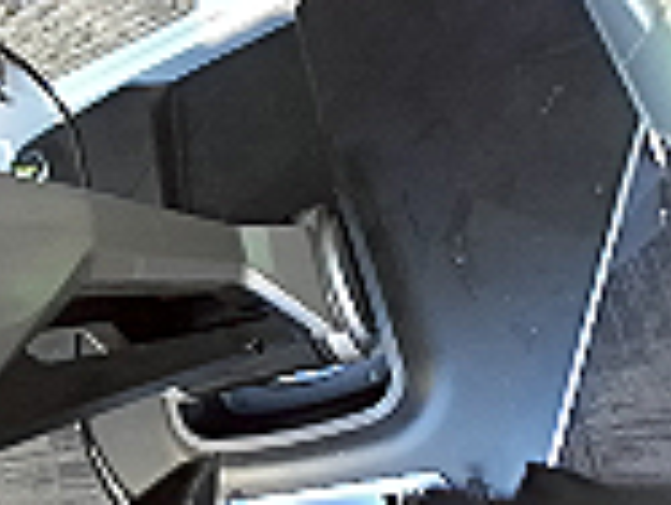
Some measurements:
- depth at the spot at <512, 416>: 362 millimeters
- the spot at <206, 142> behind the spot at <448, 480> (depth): 162 millimeters
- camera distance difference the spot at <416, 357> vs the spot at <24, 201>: 264 millimeters
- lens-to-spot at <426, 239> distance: 403 millimeters
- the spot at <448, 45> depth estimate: 427 millimeters
